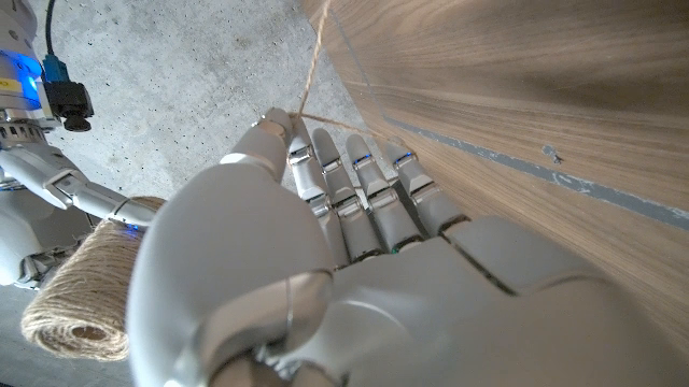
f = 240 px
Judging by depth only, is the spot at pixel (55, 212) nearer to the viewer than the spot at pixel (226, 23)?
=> Yep.
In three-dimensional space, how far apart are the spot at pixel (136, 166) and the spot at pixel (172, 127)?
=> ~15.5 centimeters
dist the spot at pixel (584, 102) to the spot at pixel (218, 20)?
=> It's about 76.7 centimeters.
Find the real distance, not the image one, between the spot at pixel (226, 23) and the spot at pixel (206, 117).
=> ~24.0 centimeters
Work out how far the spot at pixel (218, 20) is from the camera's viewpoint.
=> 63.0 centimeters, roughly.
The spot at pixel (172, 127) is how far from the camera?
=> Roughly 69.4 centimeters.
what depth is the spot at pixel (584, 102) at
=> Its depth is about 18.4 centimeters.
